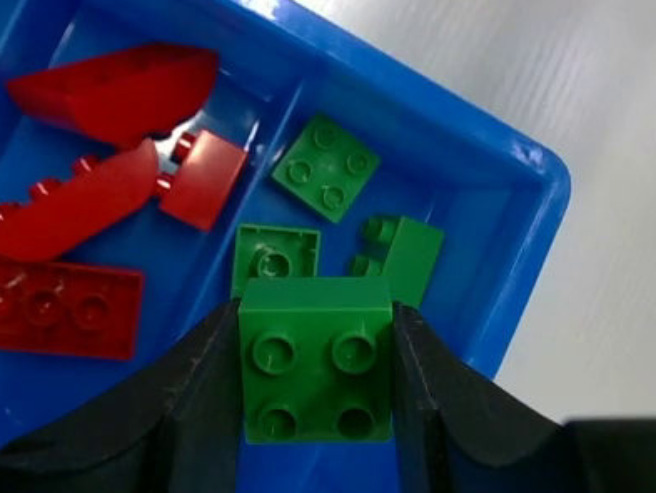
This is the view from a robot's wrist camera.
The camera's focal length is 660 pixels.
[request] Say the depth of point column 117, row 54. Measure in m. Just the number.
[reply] 0.220
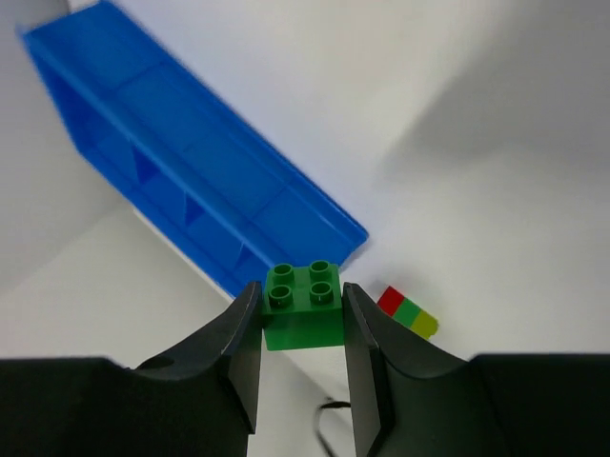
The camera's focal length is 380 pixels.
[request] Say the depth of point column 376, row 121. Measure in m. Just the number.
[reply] 0.244
